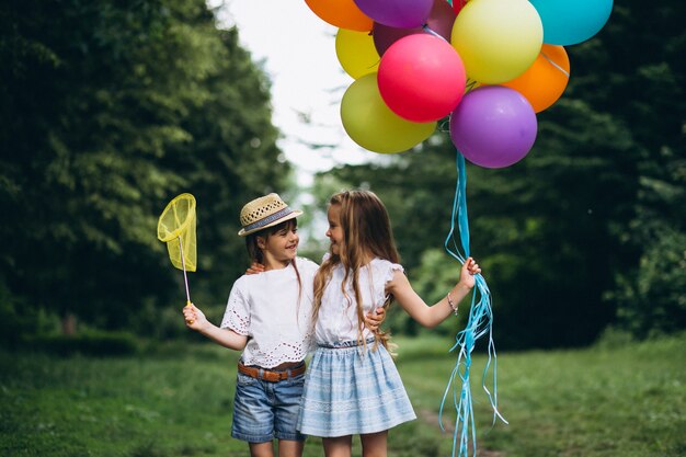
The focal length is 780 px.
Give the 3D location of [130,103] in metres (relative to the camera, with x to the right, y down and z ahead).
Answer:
(-3.50, -2.06, 12.81)

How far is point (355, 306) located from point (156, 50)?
9.71m

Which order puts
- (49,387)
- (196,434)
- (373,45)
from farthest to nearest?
(49,387)
(196,434)
(373,45)

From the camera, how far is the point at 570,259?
17.7 metres

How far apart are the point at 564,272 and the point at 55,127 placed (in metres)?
12.2

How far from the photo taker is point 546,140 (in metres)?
14.4

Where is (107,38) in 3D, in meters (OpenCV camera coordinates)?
(-2.33, -1.88, 7.70)

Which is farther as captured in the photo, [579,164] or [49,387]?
[579,164]

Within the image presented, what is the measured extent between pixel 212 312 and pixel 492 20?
649 inches

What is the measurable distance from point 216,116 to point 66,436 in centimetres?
1176

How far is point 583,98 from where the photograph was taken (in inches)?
567

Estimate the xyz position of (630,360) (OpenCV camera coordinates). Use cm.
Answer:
(454, 208, 1226)

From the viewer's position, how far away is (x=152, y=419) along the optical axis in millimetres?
7637

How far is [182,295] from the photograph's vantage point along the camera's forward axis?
1805 centimetres

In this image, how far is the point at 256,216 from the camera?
4188 millimetres

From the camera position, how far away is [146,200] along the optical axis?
46.6 feet

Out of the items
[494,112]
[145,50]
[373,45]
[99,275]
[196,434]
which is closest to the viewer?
[494,112]

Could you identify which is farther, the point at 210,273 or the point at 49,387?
the point at 210,273

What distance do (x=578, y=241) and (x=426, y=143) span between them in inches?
170

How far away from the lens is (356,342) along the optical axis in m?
3.93

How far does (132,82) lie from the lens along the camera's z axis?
12.4 metres

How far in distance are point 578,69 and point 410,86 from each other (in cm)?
1173
